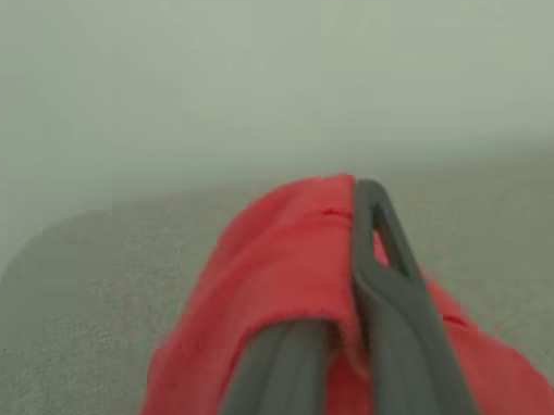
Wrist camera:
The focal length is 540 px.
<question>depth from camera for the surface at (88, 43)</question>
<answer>41.1cm</answer>
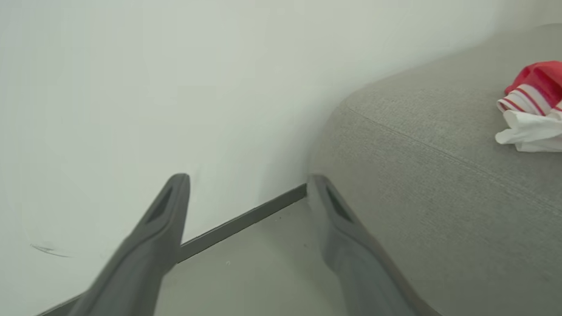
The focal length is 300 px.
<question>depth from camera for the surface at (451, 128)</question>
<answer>39.2cm</answer>
